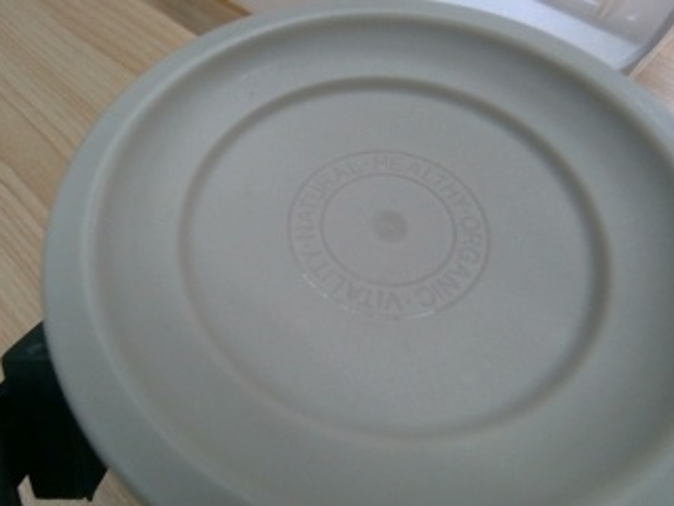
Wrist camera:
camera to the bin at x=607, y=22 distance pls
Report lengths in cm. Answer in JSON.
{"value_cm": 22.6}
Give me the difference in range between the surface at x=34, y=178 and the surface at x=540, y=114, the first being farther. Report lengths in cm. Answer in JSON.
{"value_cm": 7.6}
Which is closer: the surface at x=55, y=146, the surface at x=93, y=39? Answer in JSON.
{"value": "surface at x=55, y=146"}
Is it the surface at x=76, y=351 or the surface at x=603, y=24 that's farther from the camera? Answer in JSON.
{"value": "surface at x=603, y=24"}
Give me the depth of the surface at x=5, y=93. Report lengths in cm. Answer in JSON.
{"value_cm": 18.9}
Determine the distance from the surface at x=93, y=39 to the bin at x=607, y=22. Report lengths in cm. Answer in JSON.
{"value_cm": 24.7}
